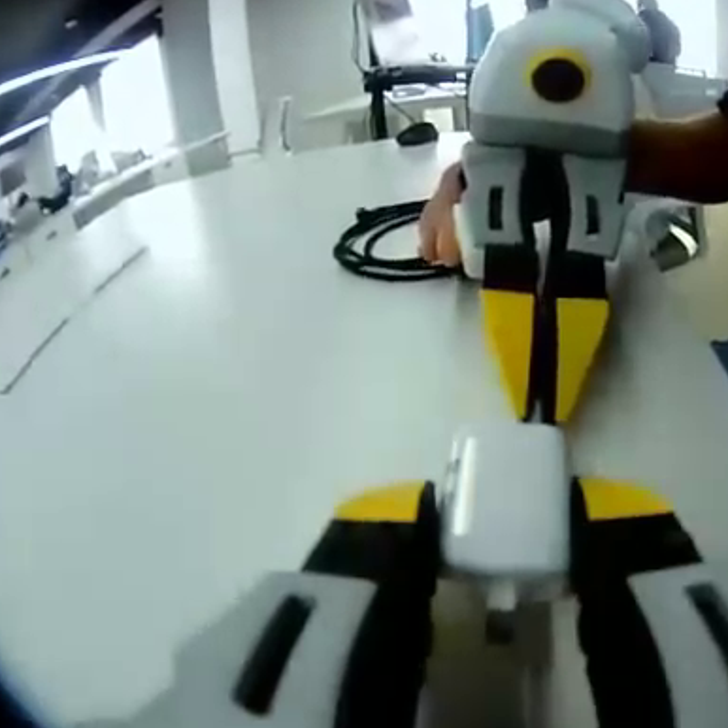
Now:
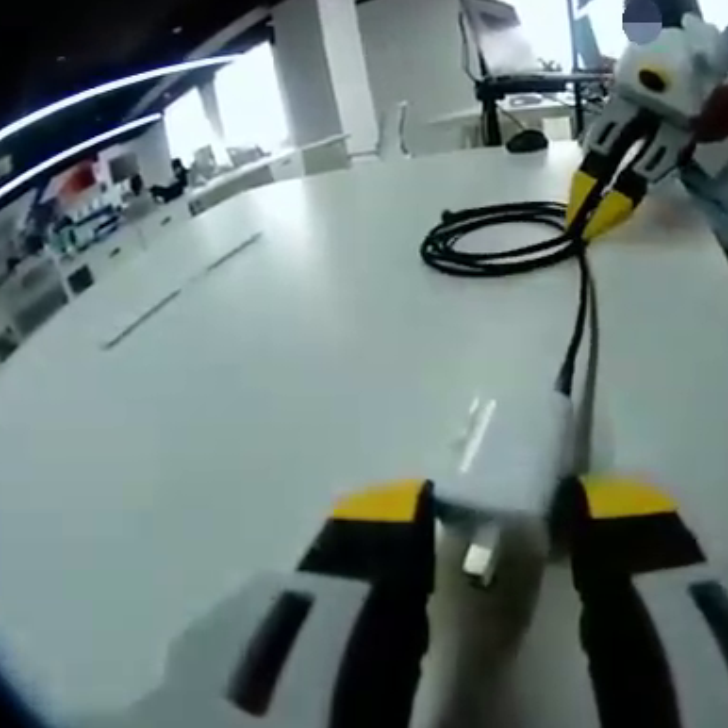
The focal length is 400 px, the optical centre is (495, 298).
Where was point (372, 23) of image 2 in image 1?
[264, 14]
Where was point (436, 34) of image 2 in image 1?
[329, 25]
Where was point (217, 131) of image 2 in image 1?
[103, 134]
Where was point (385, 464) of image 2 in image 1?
hidden
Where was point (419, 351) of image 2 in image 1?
[344, 377]
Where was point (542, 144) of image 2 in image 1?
[432, 136]
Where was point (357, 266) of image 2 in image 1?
[255, 280]
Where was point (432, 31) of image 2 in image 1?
[326, 21]
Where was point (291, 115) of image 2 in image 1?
[175, 115]
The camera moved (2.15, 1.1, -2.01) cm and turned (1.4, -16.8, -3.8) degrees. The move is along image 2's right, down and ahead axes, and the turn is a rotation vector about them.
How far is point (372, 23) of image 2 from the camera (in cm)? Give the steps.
In image 1: (264, 14)
Lens distortion: too large to triangulate
Depth by eye ≈ 409.1 cm
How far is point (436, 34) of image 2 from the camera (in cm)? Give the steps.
In image 1: (329, 25)
Lens distortion: too large to triangulate
Depth by eye ≈ 407.2 cm
